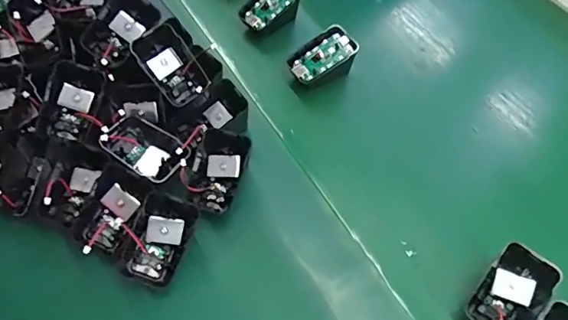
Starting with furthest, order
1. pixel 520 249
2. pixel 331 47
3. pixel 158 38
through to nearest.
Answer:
pixel 331 47
pixel 158 38
pixel 520 249

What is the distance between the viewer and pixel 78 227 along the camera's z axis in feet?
1.196

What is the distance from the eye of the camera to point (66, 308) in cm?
34.5

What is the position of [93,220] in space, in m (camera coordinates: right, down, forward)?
(-0.156, 0.049, 0.372)

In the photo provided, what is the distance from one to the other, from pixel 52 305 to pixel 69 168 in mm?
111

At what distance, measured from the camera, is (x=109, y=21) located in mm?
416

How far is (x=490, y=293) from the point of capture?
0.352 metres

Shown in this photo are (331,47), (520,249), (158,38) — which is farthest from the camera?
(331,47)

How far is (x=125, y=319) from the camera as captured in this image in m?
0.343

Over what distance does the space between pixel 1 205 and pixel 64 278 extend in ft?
0.295

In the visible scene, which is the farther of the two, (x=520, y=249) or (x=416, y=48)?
(x=416, y=48)

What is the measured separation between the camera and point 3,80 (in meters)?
0.392

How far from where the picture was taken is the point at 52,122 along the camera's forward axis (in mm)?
404

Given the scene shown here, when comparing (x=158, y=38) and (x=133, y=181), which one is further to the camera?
(x=158, y=38)

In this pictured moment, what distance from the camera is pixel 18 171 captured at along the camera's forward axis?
397 mm

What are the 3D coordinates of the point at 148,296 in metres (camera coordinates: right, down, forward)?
(-0.105, 0.105, 0.352)

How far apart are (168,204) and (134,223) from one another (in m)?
0.031

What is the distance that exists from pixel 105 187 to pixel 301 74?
21.9 centimetres

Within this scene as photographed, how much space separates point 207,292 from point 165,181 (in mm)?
94

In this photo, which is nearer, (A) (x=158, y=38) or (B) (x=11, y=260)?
(B) (x=11, y=260)

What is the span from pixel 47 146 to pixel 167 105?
0.104 metres

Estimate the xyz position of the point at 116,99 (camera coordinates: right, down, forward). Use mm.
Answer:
(-145, -53, 397)

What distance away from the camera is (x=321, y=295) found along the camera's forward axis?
36.0cm
